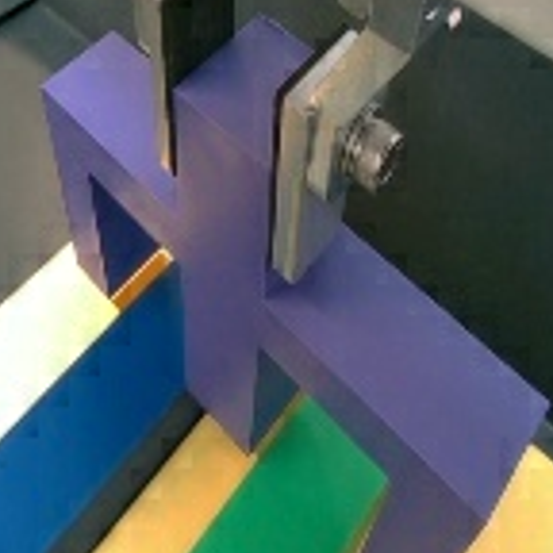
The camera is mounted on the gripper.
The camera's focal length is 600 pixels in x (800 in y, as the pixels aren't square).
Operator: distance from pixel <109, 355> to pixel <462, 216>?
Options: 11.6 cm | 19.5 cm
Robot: 19.5 cm
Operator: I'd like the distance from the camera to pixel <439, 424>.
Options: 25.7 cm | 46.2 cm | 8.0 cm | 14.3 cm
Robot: 14.3 cm
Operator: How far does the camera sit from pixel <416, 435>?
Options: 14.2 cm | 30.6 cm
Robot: 14.2 cm
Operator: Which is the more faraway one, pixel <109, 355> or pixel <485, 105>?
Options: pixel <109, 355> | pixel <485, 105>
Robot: pixel <485, 105>
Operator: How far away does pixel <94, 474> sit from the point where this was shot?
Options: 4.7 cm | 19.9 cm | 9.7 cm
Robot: 19.9 cm
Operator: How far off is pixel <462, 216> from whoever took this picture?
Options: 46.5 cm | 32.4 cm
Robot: 32.4 cm
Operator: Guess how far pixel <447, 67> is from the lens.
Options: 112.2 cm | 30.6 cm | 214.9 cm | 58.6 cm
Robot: 30.6 cm
